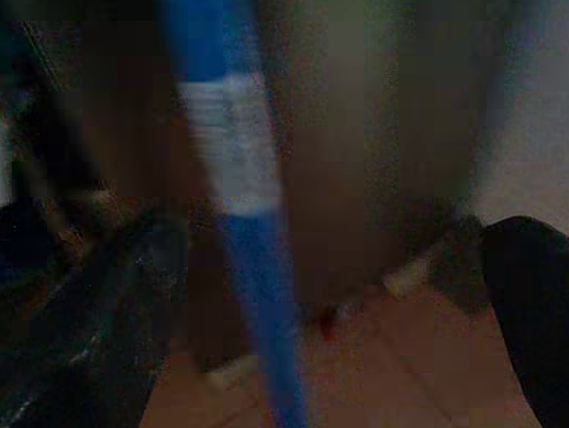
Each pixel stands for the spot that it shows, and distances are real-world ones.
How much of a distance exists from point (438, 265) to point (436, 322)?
12.1 centimetres

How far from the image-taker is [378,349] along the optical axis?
0.867 meters

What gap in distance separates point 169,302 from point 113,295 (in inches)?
0.78

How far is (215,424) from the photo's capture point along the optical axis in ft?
2.662

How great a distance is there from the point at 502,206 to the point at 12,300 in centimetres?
93.0

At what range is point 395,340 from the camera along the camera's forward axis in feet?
2.872

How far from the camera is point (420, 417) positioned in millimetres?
791

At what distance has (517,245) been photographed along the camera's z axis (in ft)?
0.279

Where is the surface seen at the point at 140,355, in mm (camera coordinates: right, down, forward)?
(-24, 23, 73)

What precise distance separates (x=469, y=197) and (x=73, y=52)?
769 mm

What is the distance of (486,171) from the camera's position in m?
0.851

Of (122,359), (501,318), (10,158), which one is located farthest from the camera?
(10,158)

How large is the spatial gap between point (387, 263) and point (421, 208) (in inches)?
5.09

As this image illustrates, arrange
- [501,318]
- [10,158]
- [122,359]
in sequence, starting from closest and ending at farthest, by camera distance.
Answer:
[122,359] → [501,318] → [10,158]

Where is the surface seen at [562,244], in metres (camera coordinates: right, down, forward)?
(0.050, 0.005, 0.077)

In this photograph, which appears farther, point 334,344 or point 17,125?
point 334,344

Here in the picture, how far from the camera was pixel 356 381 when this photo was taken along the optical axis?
0.833m

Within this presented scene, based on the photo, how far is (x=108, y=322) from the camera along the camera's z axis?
64mm

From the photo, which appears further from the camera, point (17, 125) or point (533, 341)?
point (17, 125)

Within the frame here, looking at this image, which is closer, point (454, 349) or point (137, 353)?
point (137, 353)

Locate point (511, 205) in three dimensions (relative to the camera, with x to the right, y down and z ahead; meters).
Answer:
(0.433, -0.017, 0.831)

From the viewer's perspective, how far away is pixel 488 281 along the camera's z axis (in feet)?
0.313

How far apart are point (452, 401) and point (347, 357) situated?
0.203 meters
